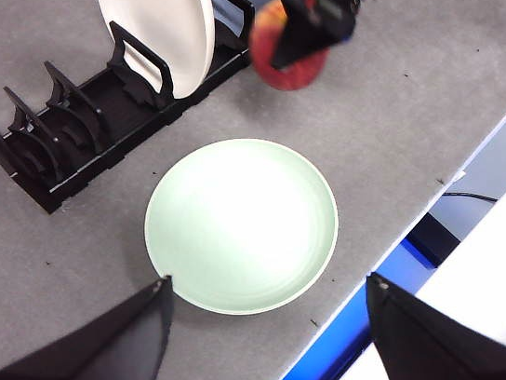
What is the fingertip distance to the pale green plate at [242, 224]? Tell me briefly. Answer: The pale green plate at [242, 224] is 32.6 cm away.
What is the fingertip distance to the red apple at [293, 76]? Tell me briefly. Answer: The red apple at [293, 76] is 37.1 cm away.
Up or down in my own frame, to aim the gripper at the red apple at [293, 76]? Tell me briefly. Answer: Move the gripper up.
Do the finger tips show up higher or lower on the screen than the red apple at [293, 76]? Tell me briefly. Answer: The finger tips are lower in the photo.
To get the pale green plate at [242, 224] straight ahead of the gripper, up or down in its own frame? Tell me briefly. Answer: It's down.
